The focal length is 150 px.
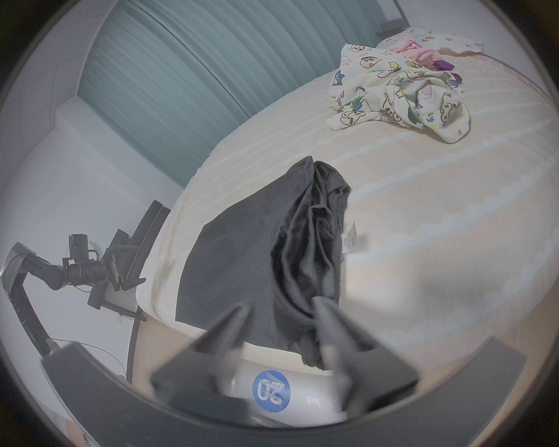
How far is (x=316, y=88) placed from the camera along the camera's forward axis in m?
0.57

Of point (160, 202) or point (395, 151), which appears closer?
point (395, 151)

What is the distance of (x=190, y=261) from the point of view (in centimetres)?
27.4

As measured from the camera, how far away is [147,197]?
1.74 metres

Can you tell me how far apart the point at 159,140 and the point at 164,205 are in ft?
3.06

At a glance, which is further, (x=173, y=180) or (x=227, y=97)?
(x=173, y=180)

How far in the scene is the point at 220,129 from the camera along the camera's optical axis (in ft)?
4.87

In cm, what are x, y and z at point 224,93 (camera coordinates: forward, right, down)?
(115.8, -54.6, -130.0)

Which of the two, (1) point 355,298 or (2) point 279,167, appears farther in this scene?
(2) point 279,167

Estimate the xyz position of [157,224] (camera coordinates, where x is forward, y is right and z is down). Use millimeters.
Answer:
(1759, -1696, 3)

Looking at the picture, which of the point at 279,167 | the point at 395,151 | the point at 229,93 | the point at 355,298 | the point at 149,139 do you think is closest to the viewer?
the point at 355,298

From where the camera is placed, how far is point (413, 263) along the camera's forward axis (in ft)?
0.31

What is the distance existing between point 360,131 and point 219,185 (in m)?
0.42

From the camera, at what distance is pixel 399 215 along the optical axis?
0.12 m

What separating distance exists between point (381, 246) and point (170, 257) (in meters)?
0.53

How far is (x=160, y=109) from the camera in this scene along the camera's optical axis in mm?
1194

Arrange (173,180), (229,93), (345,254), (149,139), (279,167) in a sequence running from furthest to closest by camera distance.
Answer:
(173,180) → (149,139) → (229,93) → (279,167) → (345,254)

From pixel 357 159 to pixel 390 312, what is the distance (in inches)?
7.63

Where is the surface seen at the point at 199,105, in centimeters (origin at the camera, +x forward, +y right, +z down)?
(123.8, -85.4, -126.2)

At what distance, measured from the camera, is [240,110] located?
131.6cm

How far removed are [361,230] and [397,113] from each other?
0.20 meters

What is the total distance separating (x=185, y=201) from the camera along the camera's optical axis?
0.67m

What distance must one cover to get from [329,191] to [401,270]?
111mm
